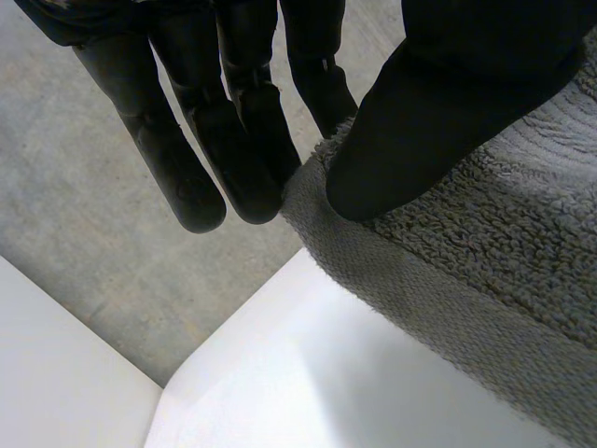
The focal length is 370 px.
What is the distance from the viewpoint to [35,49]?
44.6 cm

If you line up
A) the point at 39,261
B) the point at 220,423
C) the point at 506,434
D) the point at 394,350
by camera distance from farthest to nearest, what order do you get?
the point at 39,261 → the point at 220,423 → the point at 394,350 → the point at 506,434

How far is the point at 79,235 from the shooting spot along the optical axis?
1.590 ft

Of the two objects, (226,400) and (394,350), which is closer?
(394,350)

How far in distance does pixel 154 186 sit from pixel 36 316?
0.21m

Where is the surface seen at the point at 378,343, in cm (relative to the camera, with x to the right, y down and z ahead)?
(5.1, 7.5, 23.5)

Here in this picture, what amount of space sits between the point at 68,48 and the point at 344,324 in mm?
471

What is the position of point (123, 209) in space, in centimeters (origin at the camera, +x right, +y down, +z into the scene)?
(-23.6, -2.4, 48.9)

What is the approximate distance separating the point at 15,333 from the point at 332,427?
0.36m

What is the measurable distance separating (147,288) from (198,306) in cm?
7.3

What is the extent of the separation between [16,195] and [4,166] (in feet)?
0.12

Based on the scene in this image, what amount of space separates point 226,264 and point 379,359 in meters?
0.34

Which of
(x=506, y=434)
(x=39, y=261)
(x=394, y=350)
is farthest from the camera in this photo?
(x=39, y=261)

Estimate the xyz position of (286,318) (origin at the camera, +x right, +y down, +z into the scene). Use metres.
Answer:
(-0.013, 0.093, 0.373)

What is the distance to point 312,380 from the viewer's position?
0.26m

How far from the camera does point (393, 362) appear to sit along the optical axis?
0.21 meters

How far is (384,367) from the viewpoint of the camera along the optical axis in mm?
214

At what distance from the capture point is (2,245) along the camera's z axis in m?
0.47

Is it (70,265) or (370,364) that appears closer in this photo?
(370,364)

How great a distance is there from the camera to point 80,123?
46.5 centimetres

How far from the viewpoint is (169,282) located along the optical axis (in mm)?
512

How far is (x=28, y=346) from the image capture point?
383mm

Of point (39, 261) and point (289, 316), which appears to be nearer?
point (289, 316)
